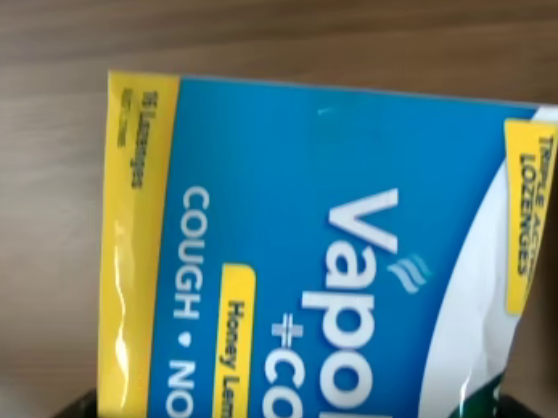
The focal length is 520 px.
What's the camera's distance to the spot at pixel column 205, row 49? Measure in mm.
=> Somewhere near 192 mm.
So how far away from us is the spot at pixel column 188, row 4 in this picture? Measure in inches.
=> It's roughly 7.6 in from the lens.
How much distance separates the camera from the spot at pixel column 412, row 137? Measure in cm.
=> I'd estimate 8.7 cm.
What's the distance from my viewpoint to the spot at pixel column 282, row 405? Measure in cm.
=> 8.0 cm, roughly.
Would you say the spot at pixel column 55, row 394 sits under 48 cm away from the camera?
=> Yes.
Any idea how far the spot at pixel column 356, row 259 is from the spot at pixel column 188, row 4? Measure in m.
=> roughly 0.145 m
